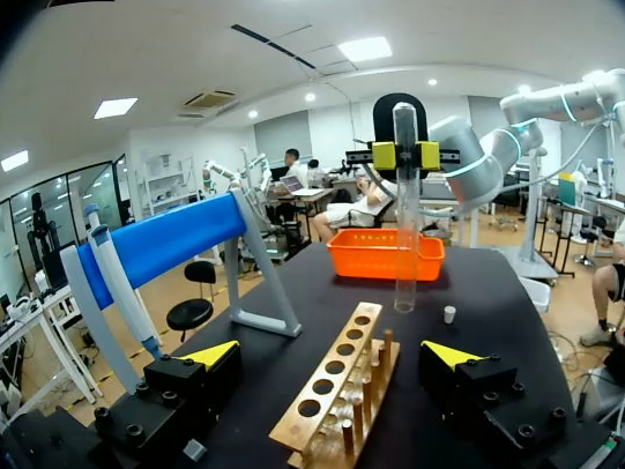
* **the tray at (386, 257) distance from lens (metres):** 0.56
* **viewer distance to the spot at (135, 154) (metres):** 3.51
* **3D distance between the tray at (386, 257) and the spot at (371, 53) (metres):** 3.24
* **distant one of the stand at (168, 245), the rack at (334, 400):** stand
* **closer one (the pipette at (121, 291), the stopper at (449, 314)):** pipette
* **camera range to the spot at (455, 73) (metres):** 2.83
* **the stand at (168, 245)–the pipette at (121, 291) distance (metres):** 0.10
